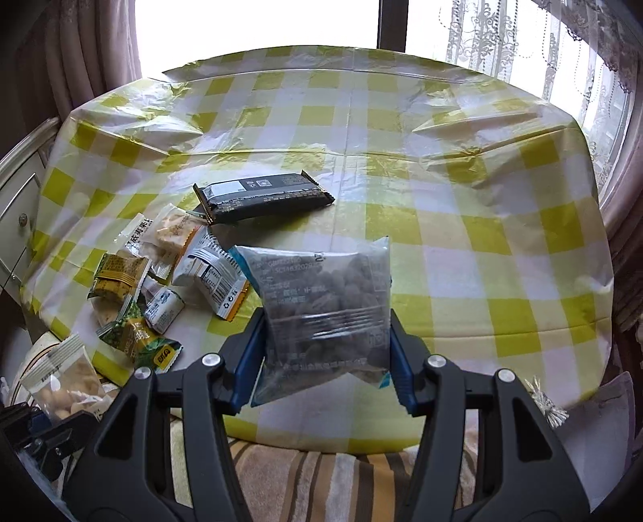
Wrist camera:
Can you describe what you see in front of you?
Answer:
I see a table by a window, covered with a shiny yellow and white checked cloth. Several snack packets lie on it, and a clear bag is between my dark gripper fingers. Curtains hang on both sides, and there is striped fabric below the table's edge.
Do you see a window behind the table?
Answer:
Yes, there is a bright window behind the table.
How far away from the viewer does the small white packet near (162,307) sit in meters?
Answer:
About 0.160 m.
What distance separates point (180,130) from the camera in meters?
Answer:
Looks like 0.363 m.
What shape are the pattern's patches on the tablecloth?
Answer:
Squares, in a checked pattern
Which of these two is further from the camera: the green leafy packet near (139,341), the long black bar near (265,194)?
Answer:
the long black bar
